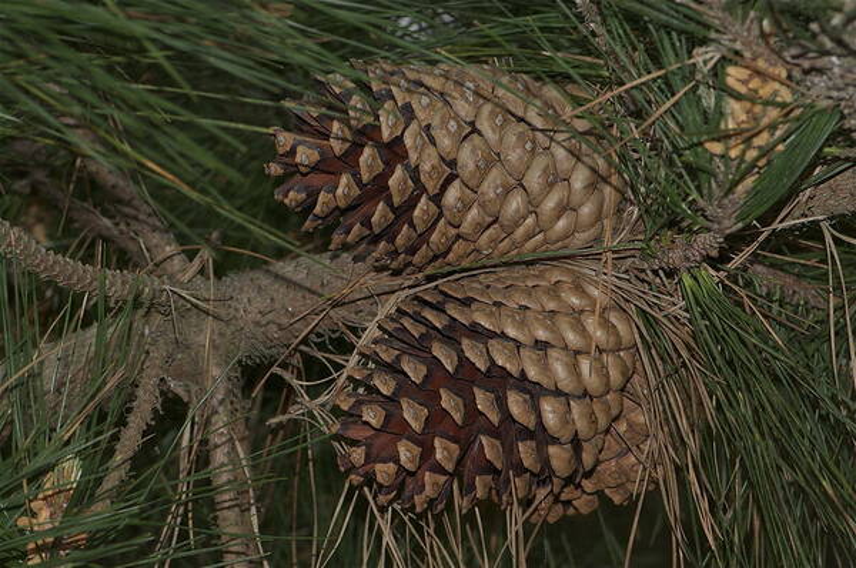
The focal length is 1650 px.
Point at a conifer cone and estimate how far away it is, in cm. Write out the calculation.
Location: (450, 167)
Endpoints: (276, 159), (618, 176)
Size in pixels = √((618 - 276)² + (176 - 159)²) = 342 px
Physical size ≈ 12.0 cm
Depth = focal length · physical size / size in pixels = 1650 · 12.0 / 342 = 57.9 cm
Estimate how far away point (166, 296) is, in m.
0.619
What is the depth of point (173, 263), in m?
0.656
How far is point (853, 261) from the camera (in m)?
0.640
